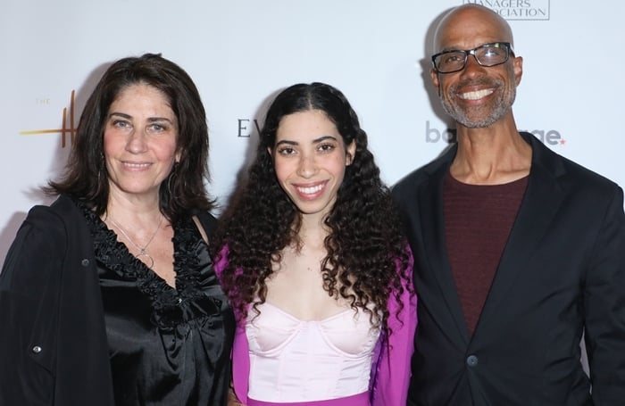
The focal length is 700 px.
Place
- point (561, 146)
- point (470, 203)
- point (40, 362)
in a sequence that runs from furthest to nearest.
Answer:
point (561, 146)
point (470, 203)
point (40, 362)

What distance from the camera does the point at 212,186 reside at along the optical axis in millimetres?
2959

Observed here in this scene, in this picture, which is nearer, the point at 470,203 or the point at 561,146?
the point at 470,203

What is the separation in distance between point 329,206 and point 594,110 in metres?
1.20

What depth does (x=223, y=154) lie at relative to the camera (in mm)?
2947

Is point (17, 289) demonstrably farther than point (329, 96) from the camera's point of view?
No

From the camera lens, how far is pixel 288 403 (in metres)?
2.19

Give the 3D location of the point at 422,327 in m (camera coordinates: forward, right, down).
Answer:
(2.23, 0.35, 0.40)

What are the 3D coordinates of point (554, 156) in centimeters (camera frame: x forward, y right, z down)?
(219, 76, -15)

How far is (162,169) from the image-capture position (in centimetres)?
213

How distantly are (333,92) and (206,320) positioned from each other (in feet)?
2.76

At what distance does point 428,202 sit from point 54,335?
3.95 ft

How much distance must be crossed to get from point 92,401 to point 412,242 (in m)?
1.09

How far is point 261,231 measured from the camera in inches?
92.7

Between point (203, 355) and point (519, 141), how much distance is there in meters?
1.23

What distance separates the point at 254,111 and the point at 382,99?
0.54m

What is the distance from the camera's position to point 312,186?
2186mm

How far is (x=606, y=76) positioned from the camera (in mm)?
2771

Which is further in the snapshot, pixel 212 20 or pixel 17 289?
pixel 212 20

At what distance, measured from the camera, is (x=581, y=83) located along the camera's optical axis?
109 inches

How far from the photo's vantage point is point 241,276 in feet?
7.39

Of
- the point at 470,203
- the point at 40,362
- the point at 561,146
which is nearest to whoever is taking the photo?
the point at 40,362

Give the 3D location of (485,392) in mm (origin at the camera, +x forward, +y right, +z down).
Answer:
(2051, 508, 556)
